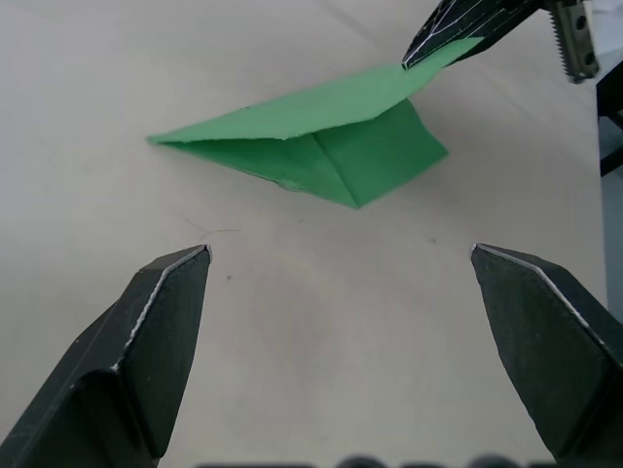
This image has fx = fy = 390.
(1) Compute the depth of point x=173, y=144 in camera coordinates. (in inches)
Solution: ~7 inches
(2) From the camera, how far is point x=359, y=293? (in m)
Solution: ~0.18 meters
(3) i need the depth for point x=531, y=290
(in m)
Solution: ~0.08 meters
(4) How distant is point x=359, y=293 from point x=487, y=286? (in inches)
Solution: ~3 inches
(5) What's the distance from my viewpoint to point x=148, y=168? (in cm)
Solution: ~18 centimeters
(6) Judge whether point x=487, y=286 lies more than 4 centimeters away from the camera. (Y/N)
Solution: Y
